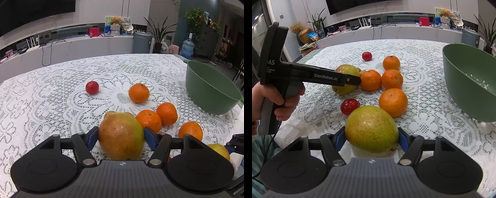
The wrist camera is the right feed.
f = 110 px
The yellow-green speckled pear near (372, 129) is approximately 5.9 centimeters in width.
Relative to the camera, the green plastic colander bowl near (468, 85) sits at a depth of 10.8 centimeters.
